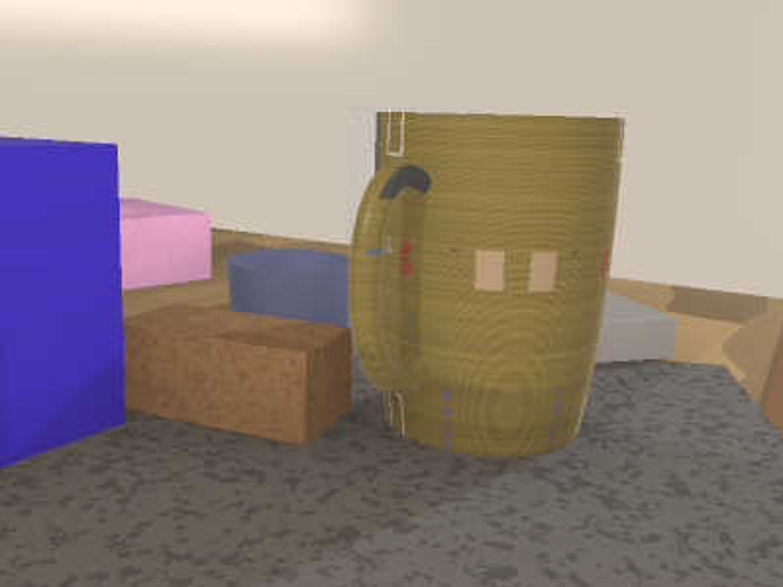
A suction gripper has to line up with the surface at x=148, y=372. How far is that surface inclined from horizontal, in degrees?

roughly 90 degrees

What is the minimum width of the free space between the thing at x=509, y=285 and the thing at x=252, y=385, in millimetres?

roughly 9 mm

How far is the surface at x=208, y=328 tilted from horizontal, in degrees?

roughly 1 degree

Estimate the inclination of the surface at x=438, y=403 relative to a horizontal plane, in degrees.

roughly 83 degrees

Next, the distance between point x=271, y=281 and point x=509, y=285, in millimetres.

roughly 175 mm

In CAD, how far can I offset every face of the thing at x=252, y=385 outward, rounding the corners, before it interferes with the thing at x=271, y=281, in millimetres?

roughly 74 mm

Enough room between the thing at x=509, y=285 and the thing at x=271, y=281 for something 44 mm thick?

yes

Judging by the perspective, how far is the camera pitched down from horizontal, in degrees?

roughly 13 degrees

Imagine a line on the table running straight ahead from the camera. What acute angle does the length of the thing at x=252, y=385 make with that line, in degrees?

roughly 70 degrees

